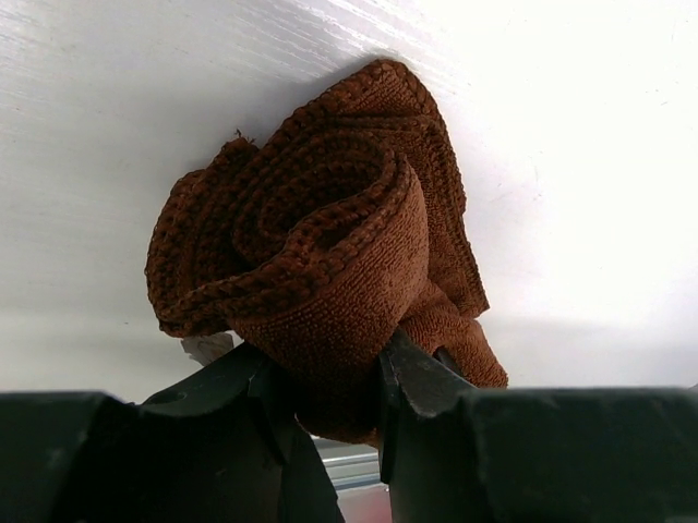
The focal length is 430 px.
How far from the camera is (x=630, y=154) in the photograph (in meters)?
0.182

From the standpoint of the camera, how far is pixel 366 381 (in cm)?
10.5

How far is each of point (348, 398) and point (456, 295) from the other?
0.239ft

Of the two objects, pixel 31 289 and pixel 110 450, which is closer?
pixel 110 450

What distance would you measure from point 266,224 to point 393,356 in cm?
4.8

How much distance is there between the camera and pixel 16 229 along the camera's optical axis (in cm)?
12.1

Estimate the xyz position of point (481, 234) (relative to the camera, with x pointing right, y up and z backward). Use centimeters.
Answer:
(5.8, 1.5, -19.0)

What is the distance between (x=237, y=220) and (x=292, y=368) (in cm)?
4.4

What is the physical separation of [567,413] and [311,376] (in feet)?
0.242

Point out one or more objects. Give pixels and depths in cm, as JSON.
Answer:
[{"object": "rust-brown towel", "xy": [327, 240], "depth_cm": 9.8}]

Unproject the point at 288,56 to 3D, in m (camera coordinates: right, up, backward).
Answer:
(-0.017, 0.055, -0.110)

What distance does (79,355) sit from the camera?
165 millimetres

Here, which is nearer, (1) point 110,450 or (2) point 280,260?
(1) point 110,450

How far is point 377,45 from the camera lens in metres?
0.115

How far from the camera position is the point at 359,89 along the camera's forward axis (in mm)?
114

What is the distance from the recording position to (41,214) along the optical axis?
0.394ft

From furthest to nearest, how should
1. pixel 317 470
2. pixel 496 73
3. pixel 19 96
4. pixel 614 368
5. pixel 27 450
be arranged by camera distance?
pixel 614 368 > pixel 317 470 > pixel 496 73 > pixel 19 96 > pixel 27 450

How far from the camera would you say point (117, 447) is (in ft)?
0.140
